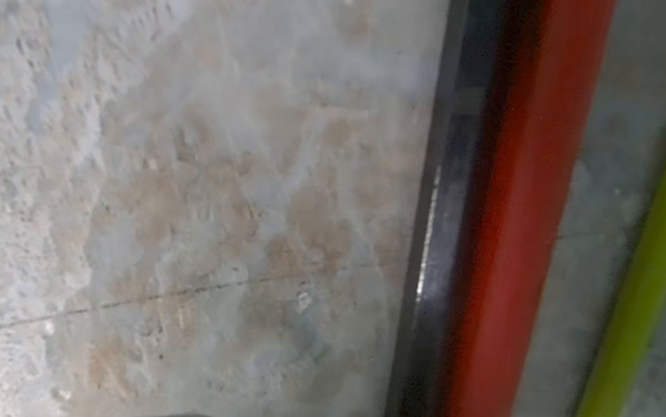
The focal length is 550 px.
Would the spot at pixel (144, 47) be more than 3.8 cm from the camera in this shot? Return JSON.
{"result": true}
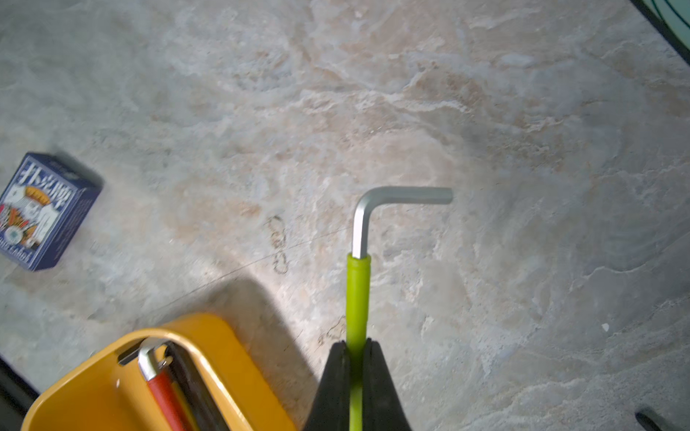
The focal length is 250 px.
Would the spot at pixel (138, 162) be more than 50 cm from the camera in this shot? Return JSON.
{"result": false}
